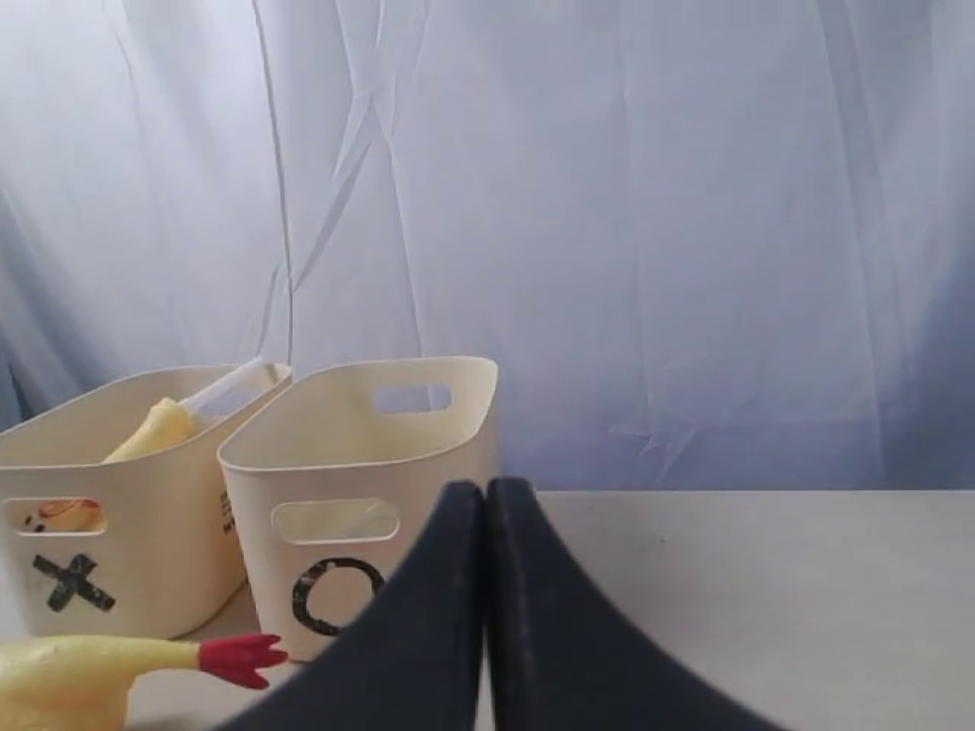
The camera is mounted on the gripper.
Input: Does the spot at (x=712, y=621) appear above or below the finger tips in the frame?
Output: below
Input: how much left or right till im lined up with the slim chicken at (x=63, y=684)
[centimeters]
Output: 21.4 left
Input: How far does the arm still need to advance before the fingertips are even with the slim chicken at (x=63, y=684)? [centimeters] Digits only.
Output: 20.2
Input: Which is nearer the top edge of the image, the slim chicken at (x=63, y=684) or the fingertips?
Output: the fingertips
